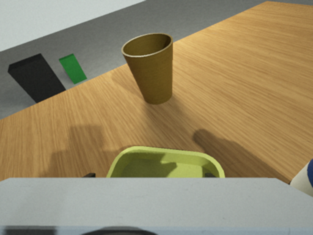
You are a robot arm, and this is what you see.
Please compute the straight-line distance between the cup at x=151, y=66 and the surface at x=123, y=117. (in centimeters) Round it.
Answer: They're about 12 cm apart.
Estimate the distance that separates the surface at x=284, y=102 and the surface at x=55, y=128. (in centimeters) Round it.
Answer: I get 44 cm.
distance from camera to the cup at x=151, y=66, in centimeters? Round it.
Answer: It's about 27 cm away.
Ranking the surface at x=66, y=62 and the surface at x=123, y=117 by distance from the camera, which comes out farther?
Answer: The surface at x=66, y=62 is the farther one.
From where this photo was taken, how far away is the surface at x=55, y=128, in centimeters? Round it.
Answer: Approximately 35 cm.
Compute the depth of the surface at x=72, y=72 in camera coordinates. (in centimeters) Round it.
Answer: Estimated at 181 cm.
